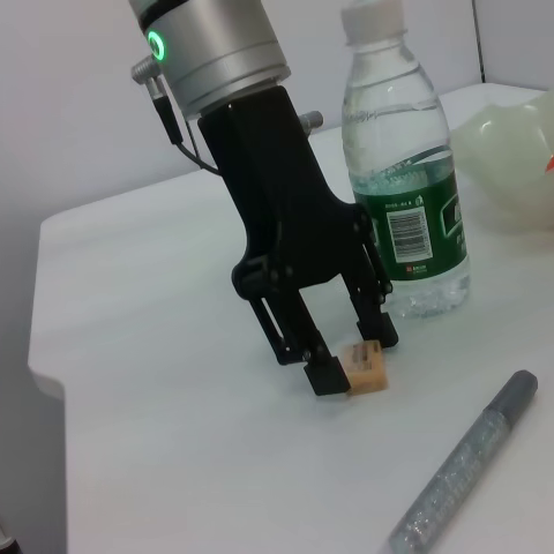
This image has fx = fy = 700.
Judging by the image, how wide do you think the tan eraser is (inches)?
I'd estimate 0.8 inches.
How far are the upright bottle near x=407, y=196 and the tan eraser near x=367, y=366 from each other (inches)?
Around 3.7 inches.
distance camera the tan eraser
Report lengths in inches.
The camera is 14.1 inches from the tan eraser.
